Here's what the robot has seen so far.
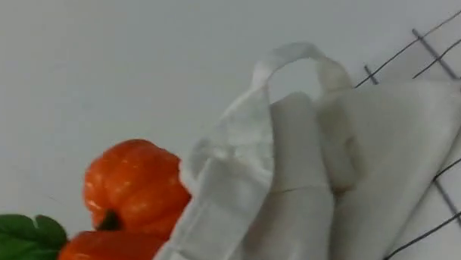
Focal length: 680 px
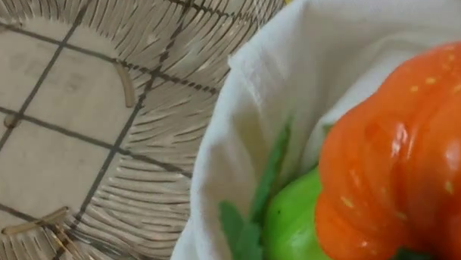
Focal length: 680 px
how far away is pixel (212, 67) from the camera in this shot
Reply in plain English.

307 mm.

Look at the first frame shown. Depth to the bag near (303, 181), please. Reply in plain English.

It's about 406 mm away.

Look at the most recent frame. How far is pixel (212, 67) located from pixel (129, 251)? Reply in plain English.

Roughly 90 mm.

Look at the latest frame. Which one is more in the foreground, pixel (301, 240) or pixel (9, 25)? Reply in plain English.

The nearer one is pixel (301, 240).

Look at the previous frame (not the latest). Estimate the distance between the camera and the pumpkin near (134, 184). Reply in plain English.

Looks like 420 mm.

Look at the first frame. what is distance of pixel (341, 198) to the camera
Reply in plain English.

I'd say 445 mm.

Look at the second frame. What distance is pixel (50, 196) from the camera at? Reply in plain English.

Its depth is about 284 mm.

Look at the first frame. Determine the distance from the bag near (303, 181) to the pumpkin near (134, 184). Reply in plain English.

About 103 mm, straight-line.

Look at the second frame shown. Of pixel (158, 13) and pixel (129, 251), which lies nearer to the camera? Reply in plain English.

It's pixel (129, 251).

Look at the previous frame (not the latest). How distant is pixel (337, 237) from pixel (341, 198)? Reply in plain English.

Looks like 31 mm.

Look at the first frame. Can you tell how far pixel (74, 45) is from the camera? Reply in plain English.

That's 586 mm.

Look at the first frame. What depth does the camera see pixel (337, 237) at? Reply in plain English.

425 mm from the camera.

